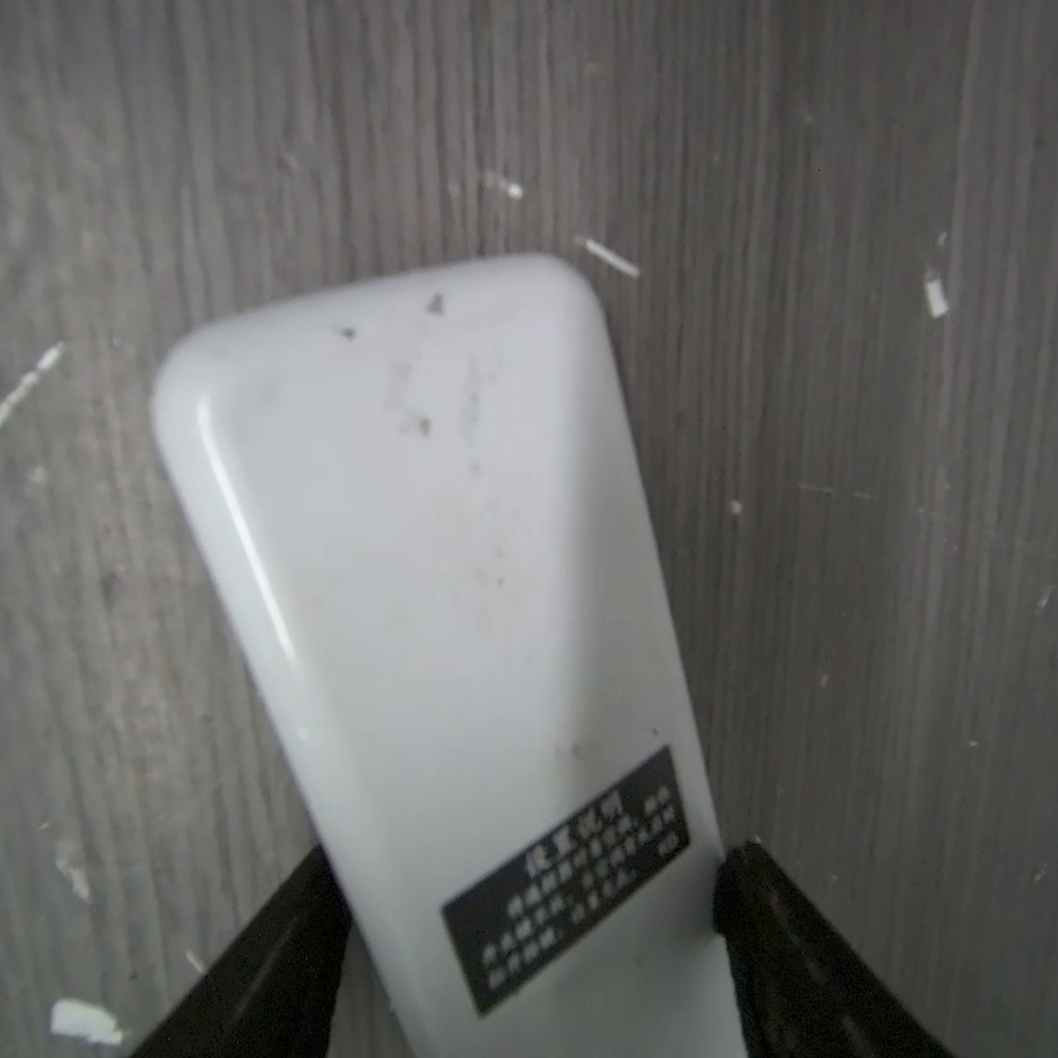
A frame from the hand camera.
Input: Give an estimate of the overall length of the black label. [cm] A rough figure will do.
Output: 3
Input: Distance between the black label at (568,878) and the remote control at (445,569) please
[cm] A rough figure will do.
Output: 4
